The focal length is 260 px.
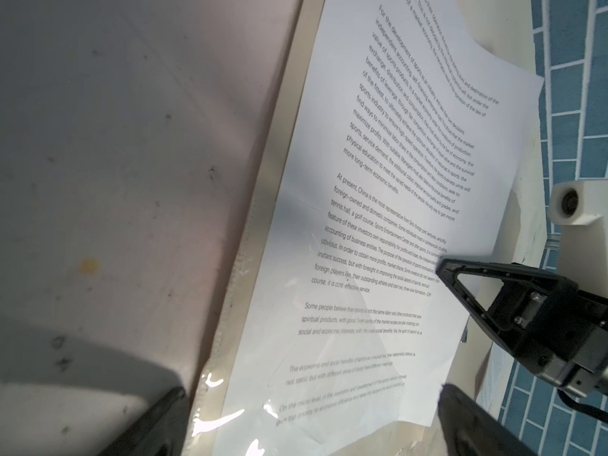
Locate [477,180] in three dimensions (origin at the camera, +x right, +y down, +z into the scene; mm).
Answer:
(165, -41, 239)

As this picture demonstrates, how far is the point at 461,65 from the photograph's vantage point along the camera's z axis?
0.201 metres

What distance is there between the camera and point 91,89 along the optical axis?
0.073 m

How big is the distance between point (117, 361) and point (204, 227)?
48 mm

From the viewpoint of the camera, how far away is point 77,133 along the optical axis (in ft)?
0.236

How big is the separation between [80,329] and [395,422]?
0.251 m

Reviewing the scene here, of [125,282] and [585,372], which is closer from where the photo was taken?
[125,282]

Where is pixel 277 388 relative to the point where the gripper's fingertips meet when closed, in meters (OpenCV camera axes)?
(-0.015, 0.019, 0.034)

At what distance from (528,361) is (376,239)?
123 millimetres

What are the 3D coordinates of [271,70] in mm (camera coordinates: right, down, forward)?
(-13, -58, 106)

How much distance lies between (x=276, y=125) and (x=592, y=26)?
47.6cm

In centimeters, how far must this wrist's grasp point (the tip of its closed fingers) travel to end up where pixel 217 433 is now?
4.9

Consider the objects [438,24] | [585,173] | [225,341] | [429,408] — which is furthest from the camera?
[585,173]

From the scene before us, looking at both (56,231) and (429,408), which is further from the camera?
(429,408)

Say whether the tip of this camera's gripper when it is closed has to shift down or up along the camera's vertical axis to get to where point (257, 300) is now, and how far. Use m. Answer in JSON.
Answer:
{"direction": "up", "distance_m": 0.027}

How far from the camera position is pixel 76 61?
0.232 feet

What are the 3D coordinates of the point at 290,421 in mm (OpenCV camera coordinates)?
(-7, 99, 133)

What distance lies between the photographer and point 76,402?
0.246ft

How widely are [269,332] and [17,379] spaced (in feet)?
0.259

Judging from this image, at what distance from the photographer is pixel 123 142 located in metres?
0.078

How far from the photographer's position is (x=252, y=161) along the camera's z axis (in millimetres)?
104

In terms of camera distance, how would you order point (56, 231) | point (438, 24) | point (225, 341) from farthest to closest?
1. point (438, 24)
2. point (225, 341)
3. point (56, 231)

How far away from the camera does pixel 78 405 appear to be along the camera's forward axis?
75 mm

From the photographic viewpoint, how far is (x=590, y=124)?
0.432 m

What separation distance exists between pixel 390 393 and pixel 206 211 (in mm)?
205

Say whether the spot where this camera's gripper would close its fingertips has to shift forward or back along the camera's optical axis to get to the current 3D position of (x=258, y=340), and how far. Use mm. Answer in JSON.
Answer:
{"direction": "forward", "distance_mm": 24}

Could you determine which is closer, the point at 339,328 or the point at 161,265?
the point at 161,265
